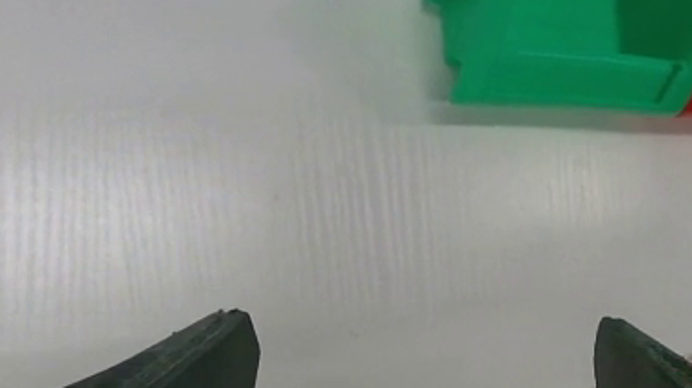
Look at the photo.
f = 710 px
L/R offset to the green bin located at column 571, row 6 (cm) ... 6.5 right
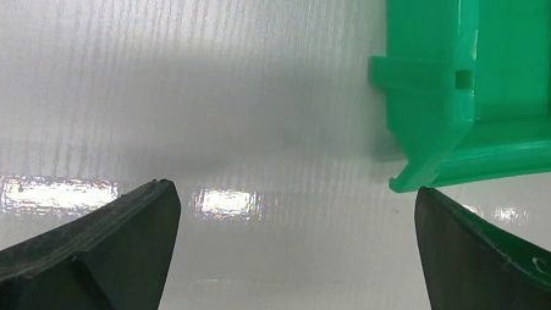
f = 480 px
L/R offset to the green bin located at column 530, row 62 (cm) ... 12.3 right
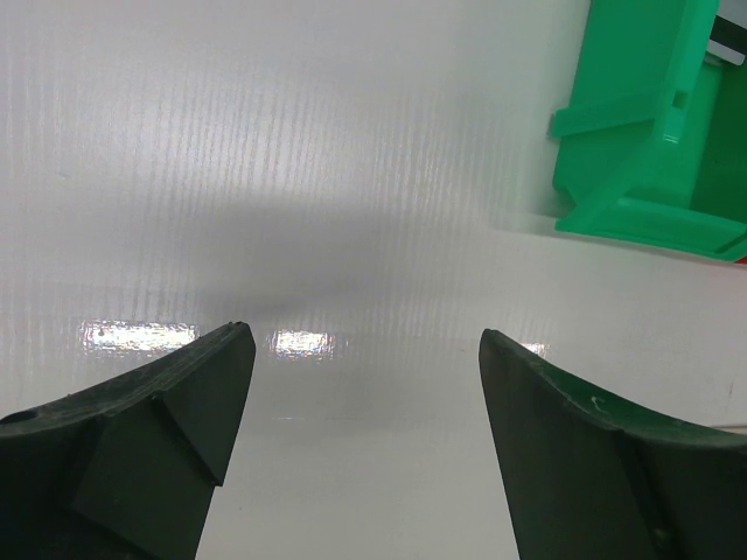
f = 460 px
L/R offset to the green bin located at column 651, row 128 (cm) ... 11.3 right
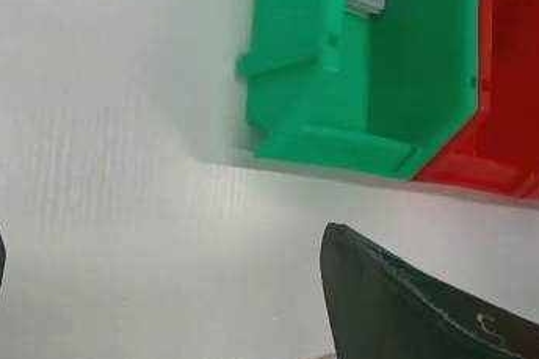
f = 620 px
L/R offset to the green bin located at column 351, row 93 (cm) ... 11.7 right
